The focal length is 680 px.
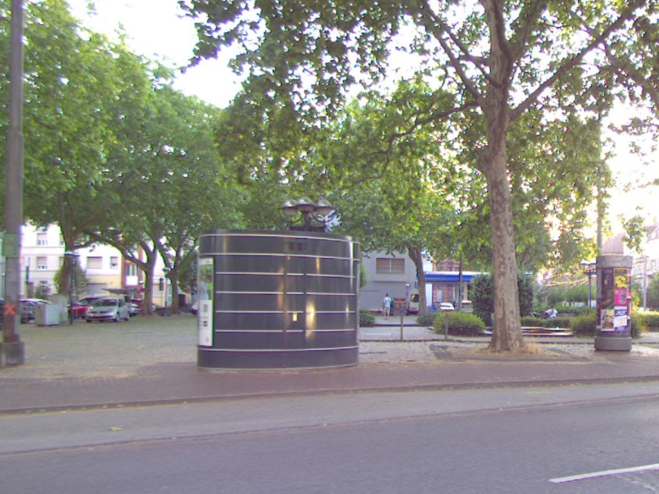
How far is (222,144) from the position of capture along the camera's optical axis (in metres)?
19.4

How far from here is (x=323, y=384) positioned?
41.4ft

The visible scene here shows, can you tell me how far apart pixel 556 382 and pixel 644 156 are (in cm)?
1642

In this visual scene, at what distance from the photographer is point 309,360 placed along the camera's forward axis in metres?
14.2

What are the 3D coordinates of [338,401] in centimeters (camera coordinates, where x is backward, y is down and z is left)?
(-1080, 235, -15)

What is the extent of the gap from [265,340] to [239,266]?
149 cm

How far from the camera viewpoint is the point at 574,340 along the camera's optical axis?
21.2 metres

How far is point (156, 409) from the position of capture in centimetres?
1050

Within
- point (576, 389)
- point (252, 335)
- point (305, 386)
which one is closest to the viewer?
point (576, 389)

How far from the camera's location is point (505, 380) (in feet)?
43.3

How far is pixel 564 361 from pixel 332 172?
42.0 feet

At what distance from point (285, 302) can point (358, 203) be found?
49154 millimetres

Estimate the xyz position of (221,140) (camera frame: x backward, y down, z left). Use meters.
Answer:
(-18.85, -2.65, 2.69)

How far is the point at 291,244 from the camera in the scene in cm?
1419

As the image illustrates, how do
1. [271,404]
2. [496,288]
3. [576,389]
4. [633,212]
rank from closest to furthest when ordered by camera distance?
[271,404] < [576,389] < [496,288] < [633,212]

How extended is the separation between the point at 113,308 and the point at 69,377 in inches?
1285

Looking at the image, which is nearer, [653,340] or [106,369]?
[106,369]

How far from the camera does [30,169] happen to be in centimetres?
2716

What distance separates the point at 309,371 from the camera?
13.8 meters

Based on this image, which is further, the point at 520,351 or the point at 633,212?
the point at 633,212

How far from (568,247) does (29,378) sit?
51042mm

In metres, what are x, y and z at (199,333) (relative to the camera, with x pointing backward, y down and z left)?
(-14.45, 1.70, 2.55)

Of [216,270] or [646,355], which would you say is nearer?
[216,270]
